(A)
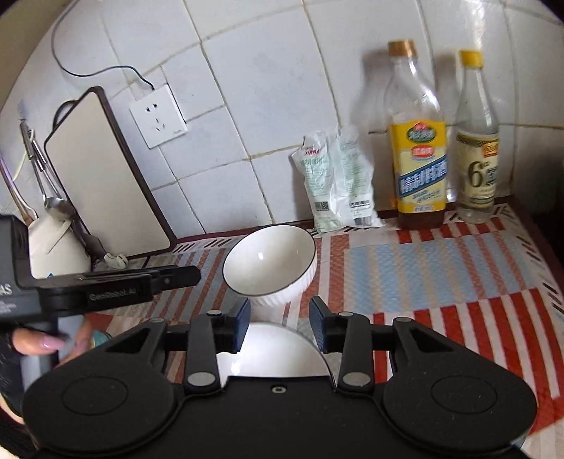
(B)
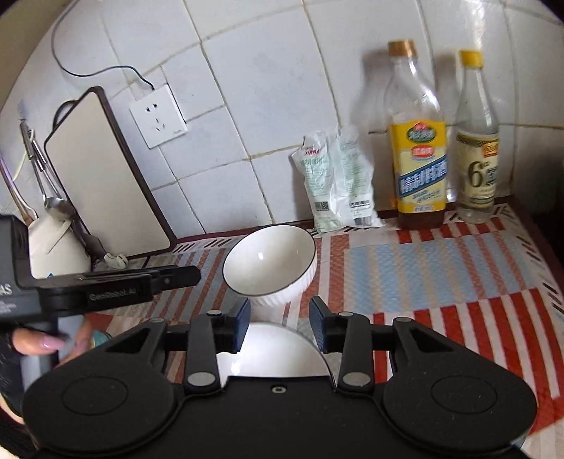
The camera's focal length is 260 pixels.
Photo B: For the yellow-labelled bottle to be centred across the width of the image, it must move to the left.
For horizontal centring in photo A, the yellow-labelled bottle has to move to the left.
